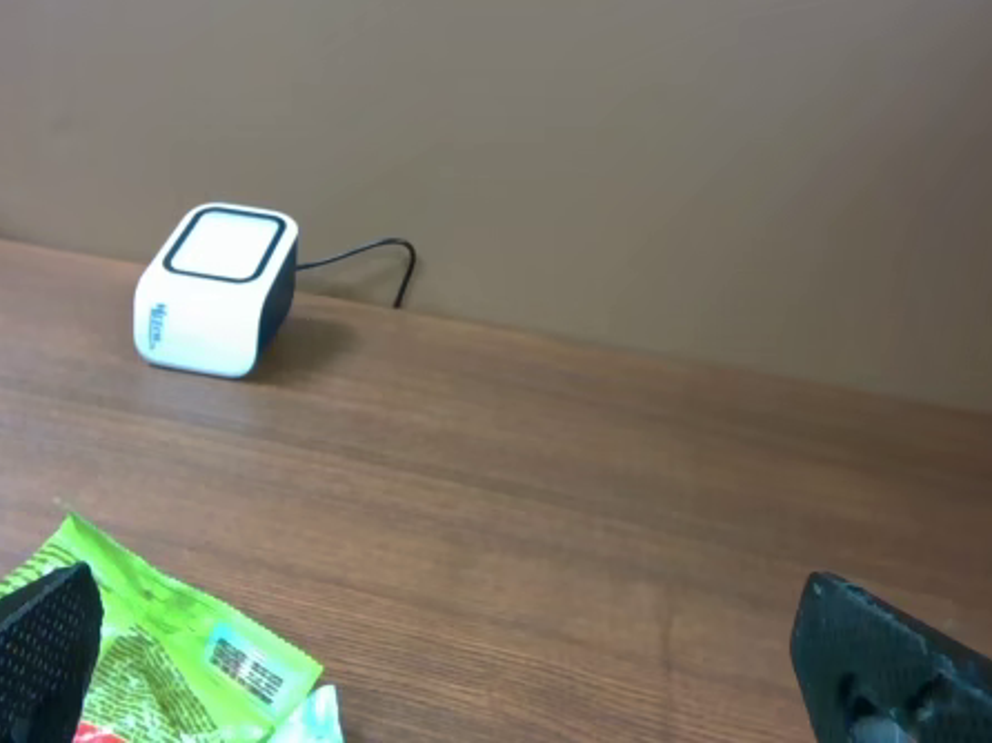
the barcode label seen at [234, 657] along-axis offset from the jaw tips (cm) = 12
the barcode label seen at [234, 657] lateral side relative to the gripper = left
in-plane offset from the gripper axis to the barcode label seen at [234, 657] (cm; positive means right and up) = -8, -15
